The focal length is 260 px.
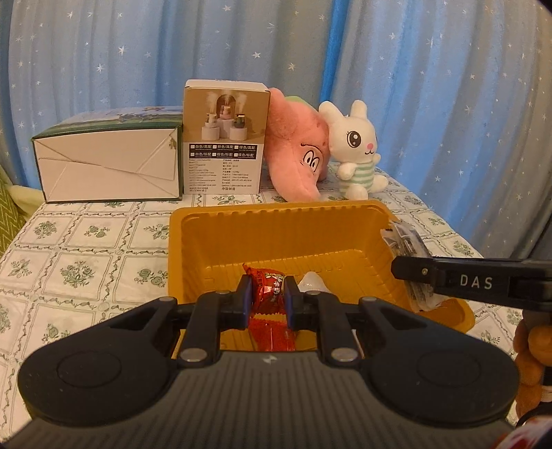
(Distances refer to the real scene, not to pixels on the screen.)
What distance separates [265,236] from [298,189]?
0.13m

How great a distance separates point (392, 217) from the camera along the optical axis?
1.002 ft

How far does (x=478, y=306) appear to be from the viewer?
0.879ft

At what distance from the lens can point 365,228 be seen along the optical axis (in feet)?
1.08

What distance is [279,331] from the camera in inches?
8.03

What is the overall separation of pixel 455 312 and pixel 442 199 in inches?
27.57

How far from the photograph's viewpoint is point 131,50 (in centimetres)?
52.2

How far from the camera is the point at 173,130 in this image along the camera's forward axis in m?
0.34

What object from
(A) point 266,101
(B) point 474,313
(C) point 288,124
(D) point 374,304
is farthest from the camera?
(C) point 288,124

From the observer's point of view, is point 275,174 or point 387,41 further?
point 387,41

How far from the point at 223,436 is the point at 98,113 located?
56.9cm

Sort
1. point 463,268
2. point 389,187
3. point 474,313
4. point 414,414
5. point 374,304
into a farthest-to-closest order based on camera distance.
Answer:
point 389,187 > point 474,313 > point 463,268 > point 374,304 > point 414,414

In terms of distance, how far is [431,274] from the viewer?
0.14 metres

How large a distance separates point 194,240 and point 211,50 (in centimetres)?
54.0

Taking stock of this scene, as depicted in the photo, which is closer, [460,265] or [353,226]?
[460,265]

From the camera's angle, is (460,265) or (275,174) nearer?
(460,265)

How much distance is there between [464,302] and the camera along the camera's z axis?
0.647 feet

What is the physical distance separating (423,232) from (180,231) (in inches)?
16.01

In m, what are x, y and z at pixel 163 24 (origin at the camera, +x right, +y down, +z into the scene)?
(-0.292, -0.533, 0.515)

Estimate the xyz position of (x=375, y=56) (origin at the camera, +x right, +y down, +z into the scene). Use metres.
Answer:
(0.261, -0.397, 0.504)

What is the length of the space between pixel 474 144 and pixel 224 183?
2.571 ft

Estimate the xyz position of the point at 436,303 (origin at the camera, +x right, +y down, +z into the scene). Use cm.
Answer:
(13.0, 6.6, 16.2)

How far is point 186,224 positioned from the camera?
0.837 ft
